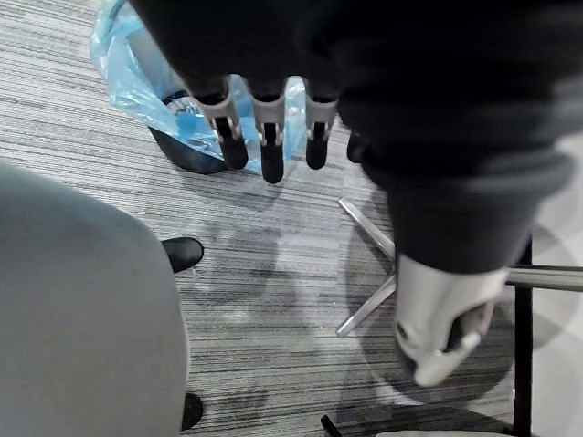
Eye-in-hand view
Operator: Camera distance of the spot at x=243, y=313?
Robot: 580 millimeters
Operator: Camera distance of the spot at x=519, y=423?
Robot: 747 millimeters
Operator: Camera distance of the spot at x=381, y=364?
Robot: 670 millimeters
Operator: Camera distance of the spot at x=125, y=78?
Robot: 291 millimeters
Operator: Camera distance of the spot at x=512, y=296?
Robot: 829 millimeters
